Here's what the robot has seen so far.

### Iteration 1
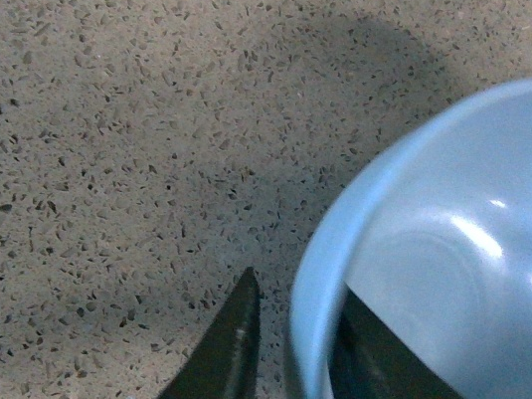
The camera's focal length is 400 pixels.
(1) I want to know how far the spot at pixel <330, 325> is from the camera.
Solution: 78 mm
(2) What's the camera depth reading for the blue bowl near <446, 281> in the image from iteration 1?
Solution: 137 mm

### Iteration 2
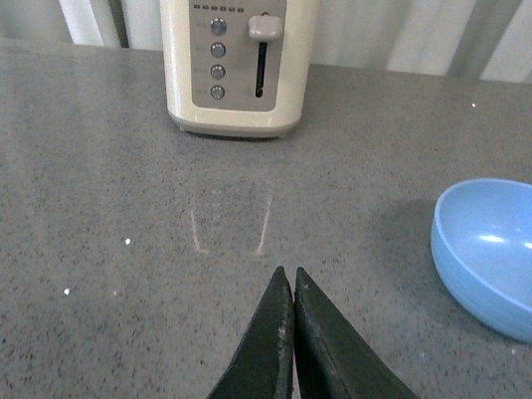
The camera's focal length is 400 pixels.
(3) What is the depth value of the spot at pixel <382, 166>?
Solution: 455 mm
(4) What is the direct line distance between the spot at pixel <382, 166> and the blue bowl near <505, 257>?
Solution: 167 mm
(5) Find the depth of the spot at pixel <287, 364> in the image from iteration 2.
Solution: 69 mm
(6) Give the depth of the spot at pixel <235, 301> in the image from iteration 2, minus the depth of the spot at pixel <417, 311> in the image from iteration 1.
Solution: 154 mm
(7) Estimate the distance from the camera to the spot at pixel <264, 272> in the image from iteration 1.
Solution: 123 mm
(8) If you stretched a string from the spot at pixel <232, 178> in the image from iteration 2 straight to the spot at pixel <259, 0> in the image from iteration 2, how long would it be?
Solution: 170 mm
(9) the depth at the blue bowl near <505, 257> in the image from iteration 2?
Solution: 323 mm
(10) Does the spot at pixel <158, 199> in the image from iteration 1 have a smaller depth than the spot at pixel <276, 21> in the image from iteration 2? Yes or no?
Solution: yes
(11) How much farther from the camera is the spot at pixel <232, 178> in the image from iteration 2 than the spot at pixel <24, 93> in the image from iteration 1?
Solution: 308 mm
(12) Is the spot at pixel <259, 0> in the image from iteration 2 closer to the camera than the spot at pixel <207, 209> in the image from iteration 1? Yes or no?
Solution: no
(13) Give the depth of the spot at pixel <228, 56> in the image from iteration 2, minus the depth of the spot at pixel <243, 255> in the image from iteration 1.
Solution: 264 mm
